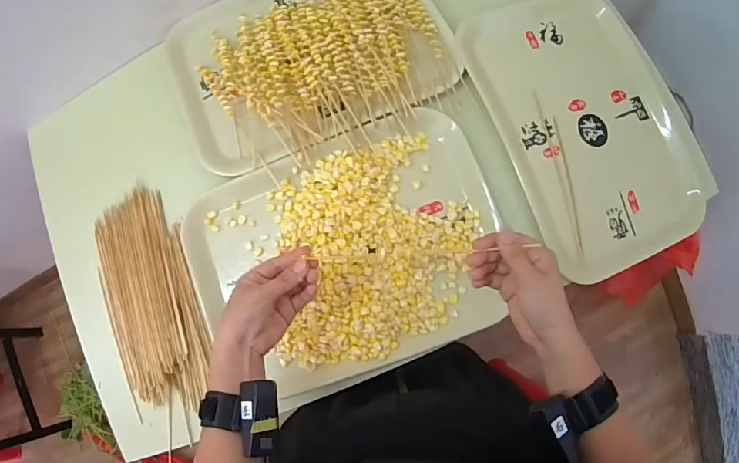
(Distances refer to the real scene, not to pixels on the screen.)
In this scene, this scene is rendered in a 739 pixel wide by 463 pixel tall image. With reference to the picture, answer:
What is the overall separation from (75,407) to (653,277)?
155.4 cm

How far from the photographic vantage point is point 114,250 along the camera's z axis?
593 mm

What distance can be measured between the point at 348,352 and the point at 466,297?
0.16 metres

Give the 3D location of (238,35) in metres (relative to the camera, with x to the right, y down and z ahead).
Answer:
(-0.177, -0.287, 0.629)

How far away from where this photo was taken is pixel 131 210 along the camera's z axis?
0.60 meters

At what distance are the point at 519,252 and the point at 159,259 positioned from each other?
1.476 ft

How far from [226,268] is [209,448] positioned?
0.26 meters

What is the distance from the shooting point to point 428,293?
0.57m

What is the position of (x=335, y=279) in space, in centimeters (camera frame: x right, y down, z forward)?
(-4.1, 5.8, 57.1)

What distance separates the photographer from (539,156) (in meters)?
0.60

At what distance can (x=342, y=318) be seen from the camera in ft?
1.84

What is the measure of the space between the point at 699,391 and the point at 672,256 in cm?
44.5

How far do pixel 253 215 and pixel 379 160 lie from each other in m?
0.17

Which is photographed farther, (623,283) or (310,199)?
(623,283)

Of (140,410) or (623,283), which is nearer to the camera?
(140,410)

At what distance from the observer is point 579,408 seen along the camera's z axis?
379 millimetres

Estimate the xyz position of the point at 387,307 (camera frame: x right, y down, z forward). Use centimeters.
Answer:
(2.3, 8.9, 56.3)

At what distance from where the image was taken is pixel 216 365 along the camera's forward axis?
0.42 metres

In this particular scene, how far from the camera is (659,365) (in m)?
1.11

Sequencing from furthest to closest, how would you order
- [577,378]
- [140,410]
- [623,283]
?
[623,283] > [140,410] > [577,378]

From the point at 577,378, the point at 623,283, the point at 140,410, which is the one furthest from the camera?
the point at 623,283

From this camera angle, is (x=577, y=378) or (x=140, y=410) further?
(x=140, y=410)

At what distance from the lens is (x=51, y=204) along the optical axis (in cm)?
62.4
